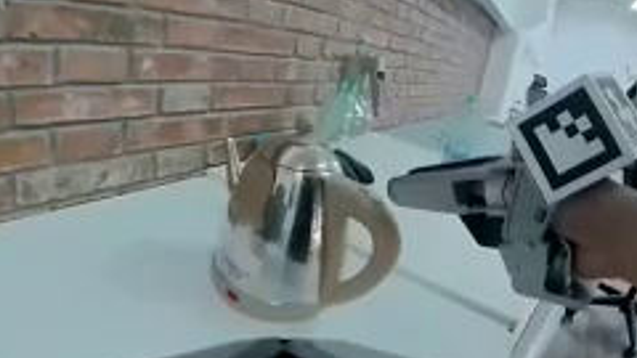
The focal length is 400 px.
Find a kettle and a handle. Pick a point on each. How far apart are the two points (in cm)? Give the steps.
Kettle: at (280, 258), depth ≈ 42.7 cm
Handle: at (343, 202), depth ≈ 41.5 cm
Offset across the image ≈ 9.2 cm
Depth offset = 42.7 - 41.5 = 1.2 cm
Distance = √(offset across the image² + depth offset²) = √(9.2² + 1.2²) = 9.3 cm
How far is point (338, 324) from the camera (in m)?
0.441
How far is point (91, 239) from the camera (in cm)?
50.9
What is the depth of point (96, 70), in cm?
56.1
